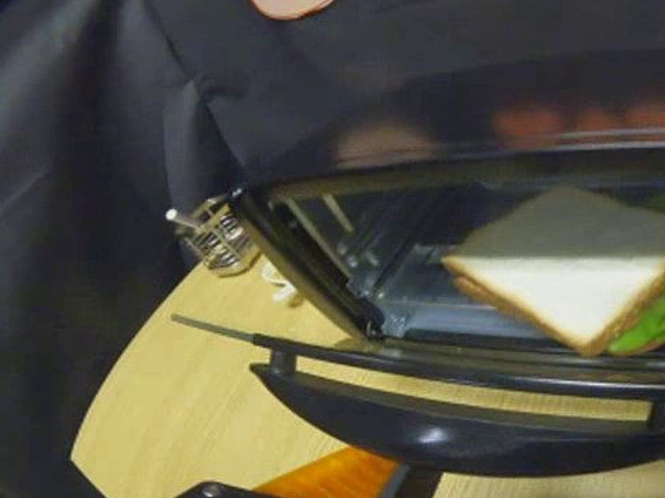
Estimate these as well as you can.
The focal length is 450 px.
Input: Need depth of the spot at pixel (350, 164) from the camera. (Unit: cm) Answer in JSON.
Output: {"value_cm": 24.0}
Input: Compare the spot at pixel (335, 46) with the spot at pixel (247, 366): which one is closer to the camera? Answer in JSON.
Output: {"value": "spot at pixel (247, 366)"}
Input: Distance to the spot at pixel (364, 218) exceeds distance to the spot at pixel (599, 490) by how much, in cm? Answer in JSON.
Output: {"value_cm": 15.0}
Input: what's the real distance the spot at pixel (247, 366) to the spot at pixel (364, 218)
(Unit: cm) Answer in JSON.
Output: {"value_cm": 26.2}
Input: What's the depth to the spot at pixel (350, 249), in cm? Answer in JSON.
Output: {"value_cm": 33.4}
